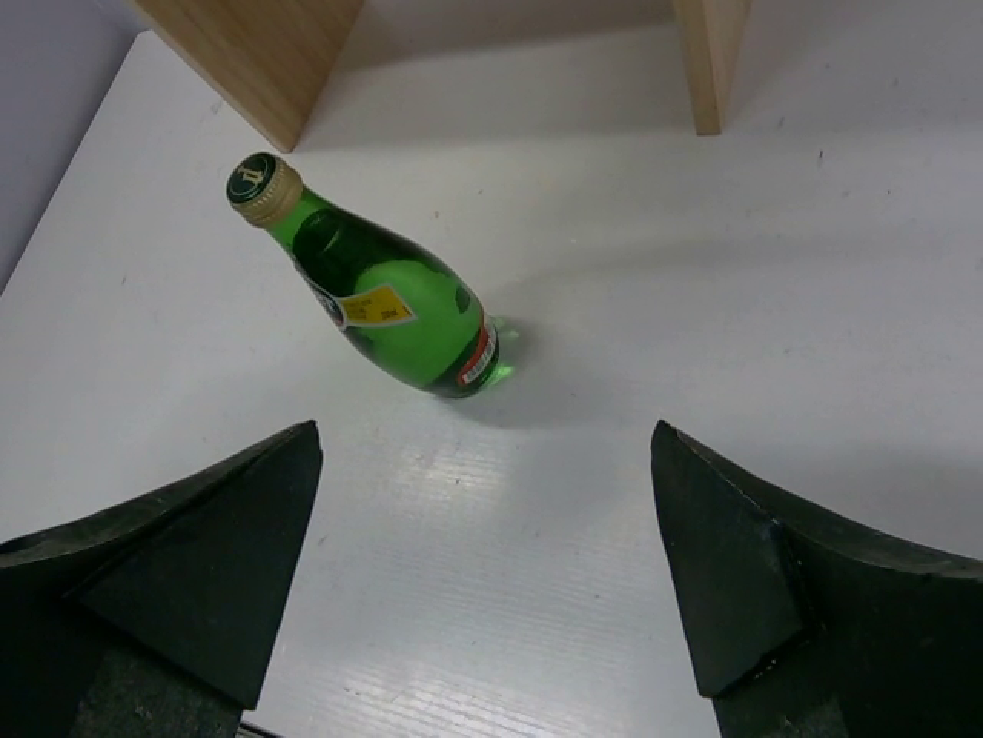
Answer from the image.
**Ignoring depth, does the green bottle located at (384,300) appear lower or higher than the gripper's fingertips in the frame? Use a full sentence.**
In the frame, the green bottle located at (384,300) appears higher than the gripper's fingertips.

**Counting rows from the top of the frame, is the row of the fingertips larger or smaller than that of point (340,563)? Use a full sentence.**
The row number is smaller for the fingertips.

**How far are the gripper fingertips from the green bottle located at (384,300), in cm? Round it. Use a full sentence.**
Distance from the claw tips to the green bottle located at (384,300) is estimated at 16 centimeters.

